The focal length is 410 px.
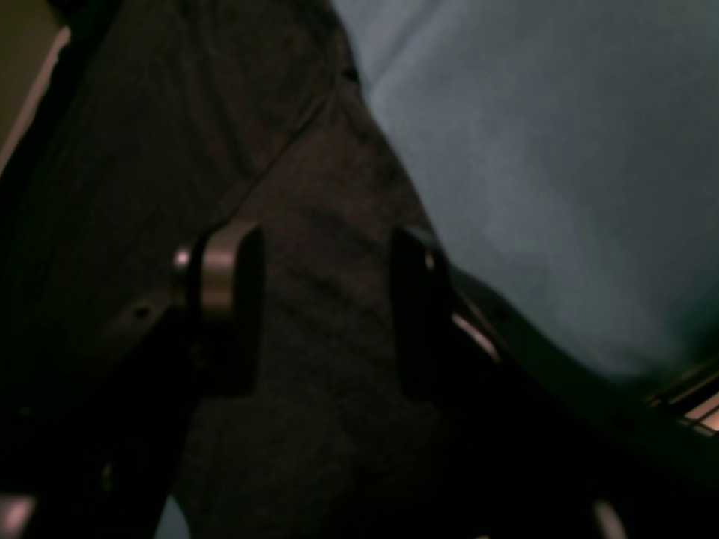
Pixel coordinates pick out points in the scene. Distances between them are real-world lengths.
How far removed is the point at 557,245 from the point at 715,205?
4.5 cm

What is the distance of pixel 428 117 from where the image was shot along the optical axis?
0.662 ft

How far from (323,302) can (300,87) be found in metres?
0.144

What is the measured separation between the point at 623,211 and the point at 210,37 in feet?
1.071

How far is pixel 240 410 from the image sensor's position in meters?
0.218

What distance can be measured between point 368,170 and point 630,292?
0.127 metres

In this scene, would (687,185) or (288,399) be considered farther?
(288,399)

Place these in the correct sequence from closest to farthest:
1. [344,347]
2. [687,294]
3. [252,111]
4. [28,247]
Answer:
[687,294] < [344,347] < [252,111] < [28,247]

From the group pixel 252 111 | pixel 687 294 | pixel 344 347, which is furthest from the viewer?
pixel 252 111

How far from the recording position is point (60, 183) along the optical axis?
45.3 centimetres

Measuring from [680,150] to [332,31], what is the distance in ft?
0.633

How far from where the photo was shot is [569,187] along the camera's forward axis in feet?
0.534

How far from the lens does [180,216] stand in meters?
0.305

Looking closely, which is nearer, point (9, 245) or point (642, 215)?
point (642, 215)

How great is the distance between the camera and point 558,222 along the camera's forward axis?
0.162 metres

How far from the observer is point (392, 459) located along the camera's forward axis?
6.72 inches

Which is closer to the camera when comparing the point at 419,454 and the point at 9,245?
the point at 419,454

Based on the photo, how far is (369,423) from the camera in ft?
0.590

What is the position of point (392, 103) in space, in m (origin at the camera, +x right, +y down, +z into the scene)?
(0.016, -0.086, 0.214)

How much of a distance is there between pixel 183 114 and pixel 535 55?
10.59 inches

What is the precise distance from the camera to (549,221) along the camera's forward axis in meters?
0.164

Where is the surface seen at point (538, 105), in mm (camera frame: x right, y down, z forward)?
(73, -67, 175)

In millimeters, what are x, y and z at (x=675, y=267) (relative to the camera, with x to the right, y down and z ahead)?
(101, -1, 140)
